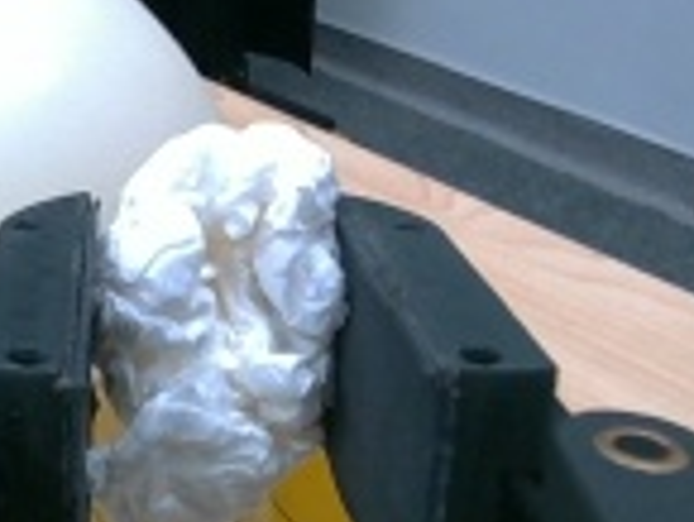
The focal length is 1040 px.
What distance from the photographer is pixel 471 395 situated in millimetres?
77

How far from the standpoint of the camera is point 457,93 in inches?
74.79

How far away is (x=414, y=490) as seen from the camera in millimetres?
82

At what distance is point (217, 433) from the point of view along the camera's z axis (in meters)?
0.091

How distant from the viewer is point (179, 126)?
168 millimetres

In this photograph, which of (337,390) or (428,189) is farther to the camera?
(428,189)

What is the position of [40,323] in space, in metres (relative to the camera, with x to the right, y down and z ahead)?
(-0.023, 0.005, 0.077)

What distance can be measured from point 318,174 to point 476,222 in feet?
1.383

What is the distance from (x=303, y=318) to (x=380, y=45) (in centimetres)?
191.1

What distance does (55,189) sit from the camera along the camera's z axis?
0.145 meters

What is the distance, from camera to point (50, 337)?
7.5 centimetres

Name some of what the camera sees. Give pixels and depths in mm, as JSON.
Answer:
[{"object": "crumpled white paper wad", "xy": [212, 328], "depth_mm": 94}]

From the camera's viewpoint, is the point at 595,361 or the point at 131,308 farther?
the point at 595,361

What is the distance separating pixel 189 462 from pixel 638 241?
5.234 ft

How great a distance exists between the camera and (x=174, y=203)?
0.096 metres

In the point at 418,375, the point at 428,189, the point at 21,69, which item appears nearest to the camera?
the point at 418,375

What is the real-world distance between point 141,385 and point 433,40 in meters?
1.844

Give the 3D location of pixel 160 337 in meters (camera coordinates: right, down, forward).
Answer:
(-0.017, 0.007, 0.092)
